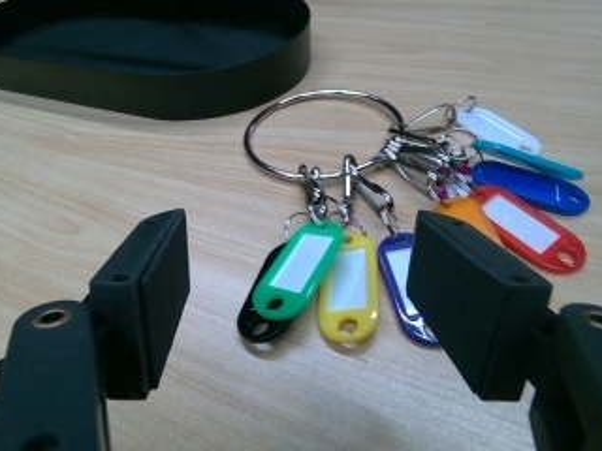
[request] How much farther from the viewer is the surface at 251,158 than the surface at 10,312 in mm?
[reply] Roughly 61 millimetres.
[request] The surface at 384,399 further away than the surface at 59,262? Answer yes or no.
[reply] No.
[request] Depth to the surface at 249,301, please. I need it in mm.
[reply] Roughly 148 millimetres.
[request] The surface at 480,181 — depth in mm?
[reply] Roughly 186 millimetres.
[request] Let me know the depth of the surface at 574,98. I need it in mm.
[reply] Roughly 247 millimetres.
